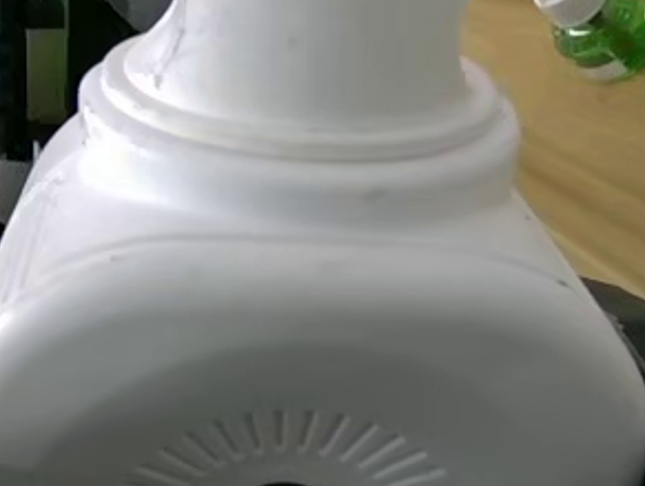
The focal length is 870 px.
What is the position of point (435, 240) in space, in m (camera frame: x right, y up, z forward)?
(0.008, 0.000, 0.066)

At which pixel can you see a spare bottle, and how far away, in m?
(599, 18), 0.411 m

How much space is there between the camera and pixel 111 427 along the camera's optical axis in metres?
0.063

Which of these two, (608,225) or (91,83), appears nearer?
(91,83)

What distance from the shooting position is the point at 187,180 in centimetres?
6.4

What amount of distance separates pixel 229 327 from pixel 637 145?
376 mm

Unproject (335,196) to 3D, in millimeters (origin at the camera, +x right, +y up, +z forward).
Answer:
(1, 3, 63)

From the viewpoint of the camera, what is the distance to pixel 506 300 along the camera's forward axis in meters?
0.065

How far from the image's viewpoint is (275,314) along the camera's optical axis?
61 mm

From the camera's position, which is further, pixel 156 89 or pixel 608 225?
pixel 608 225

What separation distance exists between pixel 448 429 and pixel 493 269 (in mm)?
13

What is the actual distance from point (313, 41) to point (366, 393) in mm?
26

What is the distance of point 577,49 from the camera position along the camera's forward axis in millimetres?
425

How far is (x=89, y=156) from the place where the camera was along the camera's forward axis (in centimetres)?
7.1

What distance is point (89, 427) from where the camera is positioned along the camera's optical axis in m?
0.063

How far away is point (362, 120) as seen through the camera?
66 mm

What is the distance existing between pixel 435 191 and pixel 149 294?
0.023 m
